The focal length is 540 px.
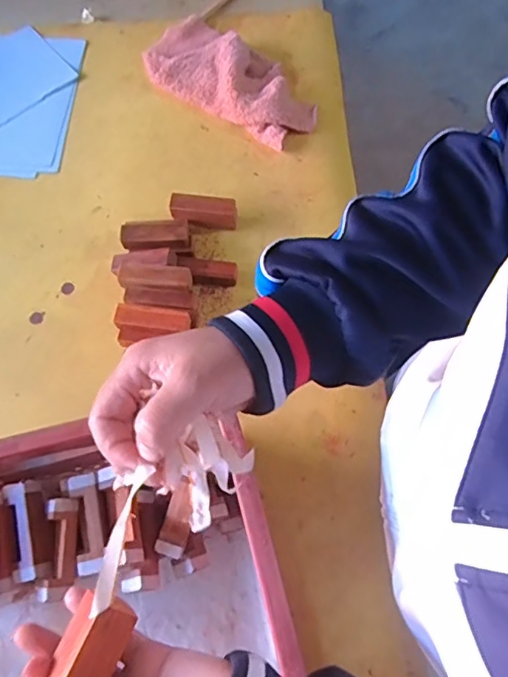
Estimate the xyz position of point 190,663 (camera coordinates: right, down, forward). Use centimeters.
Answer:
(-3.2, 16.3, 27.7)

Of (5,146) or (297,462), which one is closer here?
(297,462)

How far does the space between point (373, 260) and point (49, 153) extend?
0.56m

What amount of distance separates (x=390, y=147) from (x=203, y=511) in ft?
4.69

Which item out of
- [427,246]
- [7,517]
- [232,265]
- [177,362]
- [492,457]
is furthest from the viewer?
[232,265]

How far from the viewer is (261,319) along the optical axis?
0.29 m

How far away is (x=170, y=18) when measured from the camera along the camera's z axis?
2.615ft

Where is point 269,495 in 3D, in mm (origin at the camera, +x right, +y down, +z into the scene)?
(16, 162, 563)

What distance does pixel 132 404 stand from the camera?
285 mm

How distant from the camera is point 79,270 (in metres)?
0.66

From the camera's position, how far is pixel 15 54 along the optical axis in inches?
30.70

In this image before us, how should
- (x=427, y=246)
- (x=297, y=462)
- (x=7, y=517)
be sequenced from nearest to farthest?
1. (x=427, y=246)
2. (x=7, y=517)
3. (x=297, y=462)

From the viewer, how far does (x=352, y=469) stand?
0.58m

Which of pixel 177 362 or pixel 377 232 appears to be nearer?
pixel 177 362

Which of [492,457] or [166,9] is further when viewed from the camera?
[166,9]

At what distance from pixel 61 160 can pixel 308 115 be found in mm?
332

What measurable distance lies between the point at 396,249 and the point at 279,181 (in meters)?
0.42

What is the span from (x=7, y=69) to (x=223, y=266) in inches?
18.14

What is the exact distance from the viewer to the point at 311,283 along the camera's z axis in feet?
0.98

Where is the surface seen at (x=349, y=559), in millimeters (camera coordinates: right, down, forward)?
(95, 219, 544)

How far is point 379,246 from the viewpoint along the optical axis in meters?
0.30

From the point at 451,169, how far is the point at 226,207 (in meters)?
0.35

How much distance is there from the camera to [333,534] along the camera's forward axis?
54.9 centimetres
